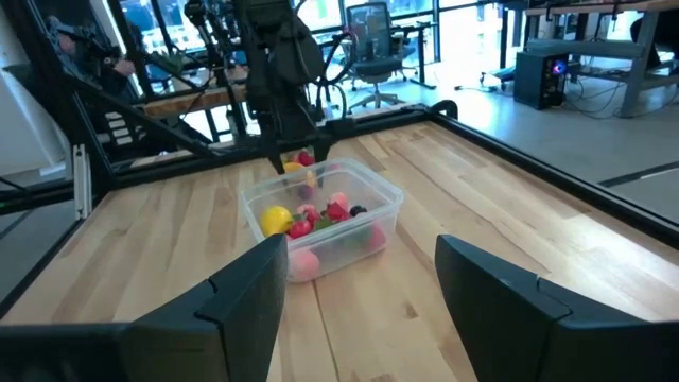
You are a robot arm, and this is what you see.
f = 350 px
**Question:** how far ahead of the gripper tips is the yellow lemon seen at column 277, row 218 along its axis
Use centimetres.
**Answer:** about 29.3 centimeters

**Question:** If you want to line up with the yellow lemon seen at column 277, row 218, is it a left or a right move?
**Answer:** left

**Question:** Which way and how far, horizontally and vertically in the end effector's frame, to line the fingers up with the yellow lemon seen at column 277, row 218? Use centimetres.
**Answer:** 8.6 centimeters left, then 12.5 centimeters down

